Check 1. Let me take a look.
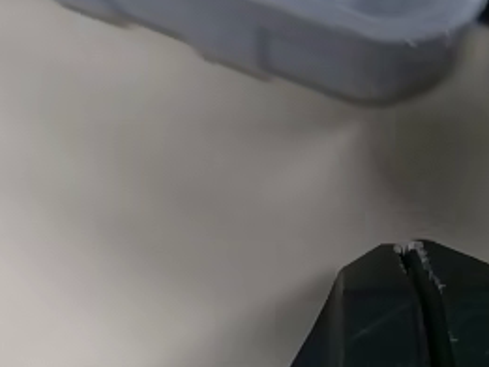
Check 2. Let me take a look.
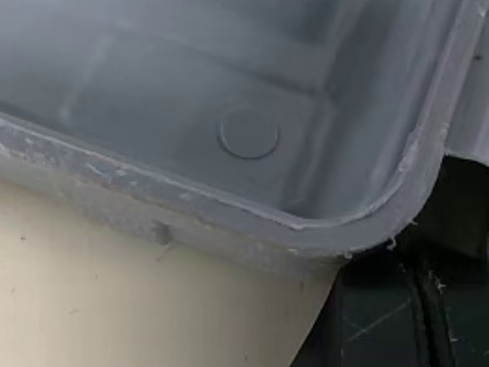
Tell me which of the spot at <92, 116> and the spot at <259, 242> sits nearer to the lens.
the spot at <259, 242>
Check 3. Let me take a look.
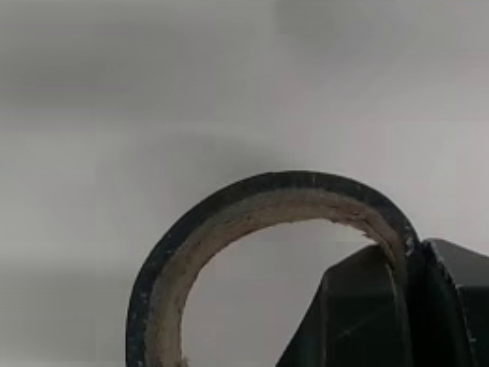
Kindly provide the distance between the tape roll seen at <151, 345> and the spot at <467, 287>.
0.039 m
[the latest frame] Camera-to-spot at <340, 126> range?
0.140 m
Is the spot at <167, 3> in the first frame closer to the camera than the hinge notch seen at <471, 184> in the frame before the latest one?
no
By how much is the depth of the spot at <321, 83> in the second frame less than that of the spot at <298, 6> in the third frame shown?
0.048 m
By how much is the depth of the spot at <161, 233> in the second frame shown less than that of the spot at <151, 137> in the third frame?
0.054 m
